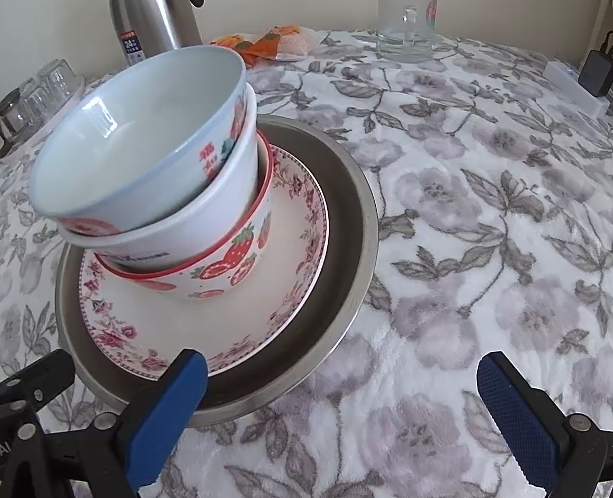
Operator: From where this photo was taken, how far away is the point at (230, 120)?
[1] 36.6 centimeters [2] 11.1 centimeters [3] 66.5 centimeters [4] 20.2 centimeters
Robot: [2] 11.1 centimeters
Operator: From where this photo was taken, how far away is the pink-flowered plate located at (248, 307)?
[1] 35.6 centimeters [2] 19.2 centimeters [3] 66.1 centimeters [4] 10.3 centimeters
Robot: [2] 19.2 centimeters
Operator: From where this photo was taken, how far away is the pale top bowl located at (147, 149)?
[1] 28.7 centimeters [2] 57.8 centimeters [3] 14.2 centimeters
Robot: [3] 14.2 centimeters
